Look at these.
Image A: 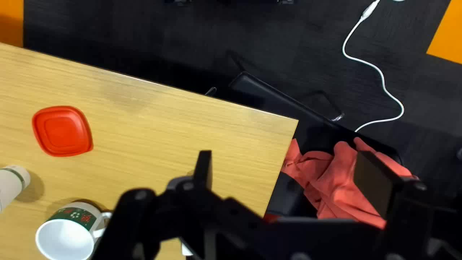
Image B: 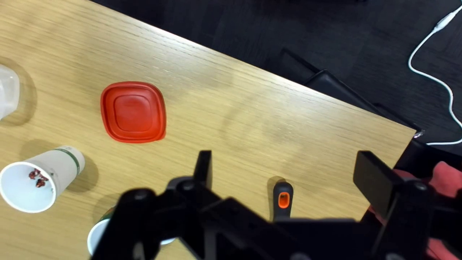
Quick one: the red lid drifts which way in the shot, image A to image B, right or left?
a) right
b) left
a) right

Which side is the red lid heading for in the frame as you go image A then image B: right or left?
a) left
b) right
b) right

